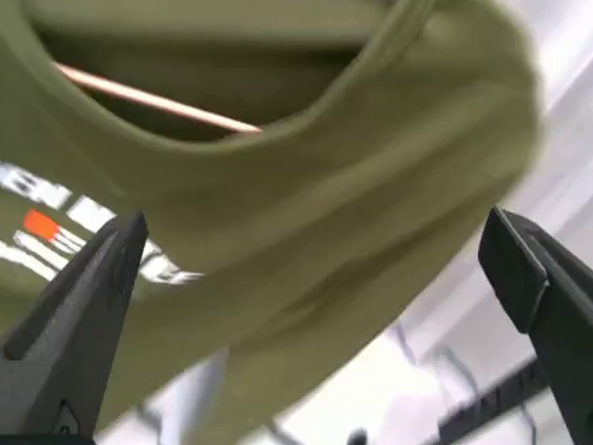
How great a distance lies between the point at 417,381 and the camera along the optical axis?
1.340 meters

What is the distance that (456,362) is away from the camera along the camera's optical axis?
1.446 m

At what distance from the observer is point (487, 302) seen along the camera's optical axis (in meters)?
1.233

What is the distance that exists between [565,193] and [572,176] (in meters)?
0.041

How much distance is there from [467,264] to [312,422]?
575mm

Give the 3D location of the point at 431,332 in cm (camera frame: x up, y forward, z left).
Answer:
(-32.5, 132.8, -39.8)

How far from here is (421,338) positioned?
135.5 centimetres

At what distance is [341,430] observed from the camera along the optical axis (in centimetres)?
112.7

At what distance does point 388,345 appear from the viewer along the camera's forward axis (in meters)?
1.391

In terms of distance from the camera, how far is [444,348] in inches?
55.62

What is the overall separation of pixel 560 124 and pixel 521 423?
95.8cm

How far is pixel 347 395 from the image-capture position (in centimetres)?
121.1

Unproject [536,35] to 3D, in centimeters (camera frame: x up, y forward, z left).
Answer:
(36.2, 88.3, -46.4)

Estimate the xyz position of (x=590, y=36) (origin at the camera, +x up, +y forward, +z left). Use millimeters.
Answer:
(348, 857, -551)

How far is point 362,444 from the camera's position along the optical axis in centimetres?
109.2
